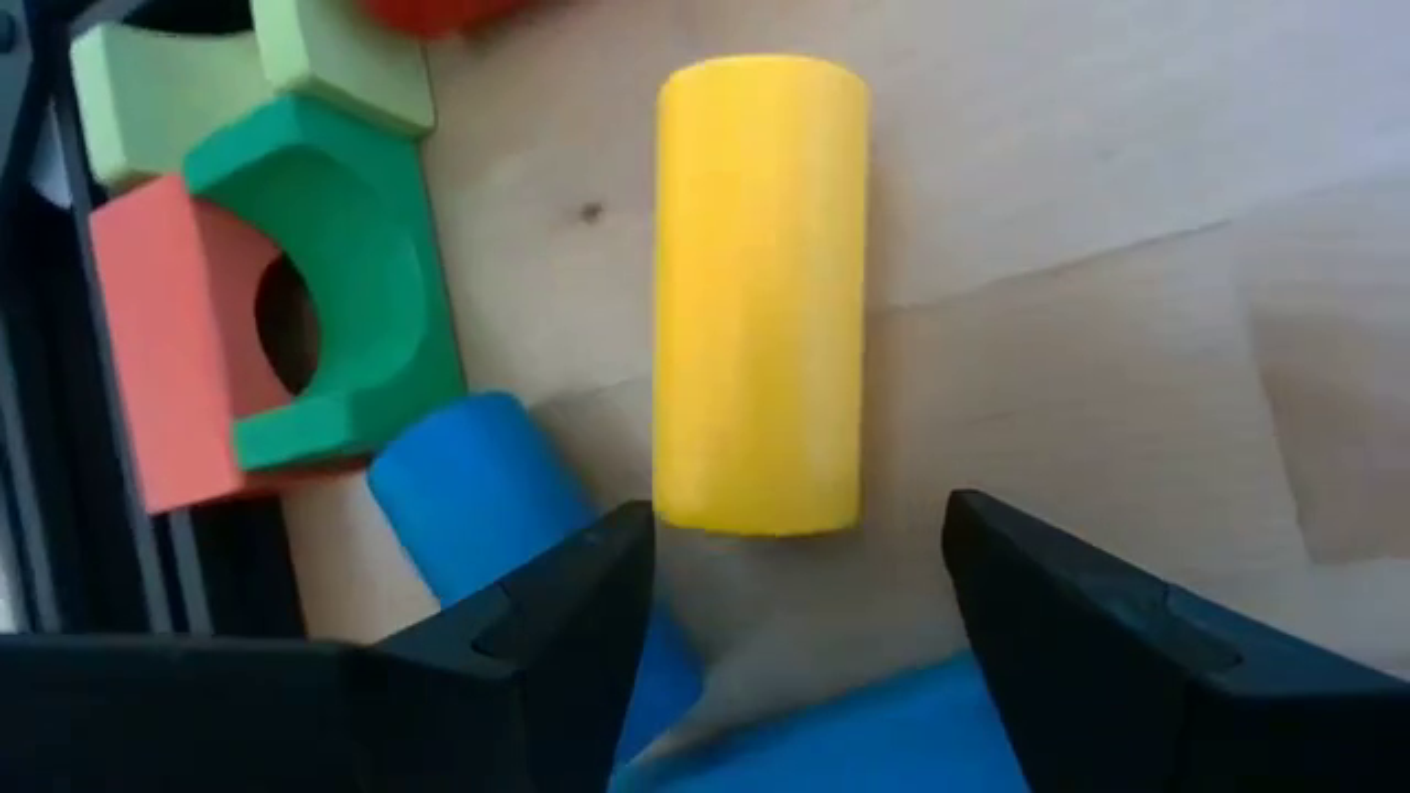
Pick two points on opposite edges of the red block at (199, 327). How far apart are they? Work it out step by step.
Real span ~ 6.1 cm
Endpoints: (172, 175), (230, 496)
Span in pixels = sqrt((230 - 172)**2 + (496 - 175)**2) = 326 px
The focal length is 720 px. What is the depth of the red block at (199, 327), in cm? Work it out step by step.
Depth = focal length * real span / span in pixels = 720 * 6.1 / 326 = 13.5 cm
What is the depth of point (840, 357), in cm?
10.2
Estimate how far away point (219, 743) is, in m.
0.036
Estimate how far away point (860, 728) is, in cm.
10.5
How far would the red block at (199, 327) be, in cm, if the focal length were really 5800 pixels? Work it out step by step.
Depth = focal length * real span / span in pixels = 5800 * 6.1 / 326 = 108.5 cm
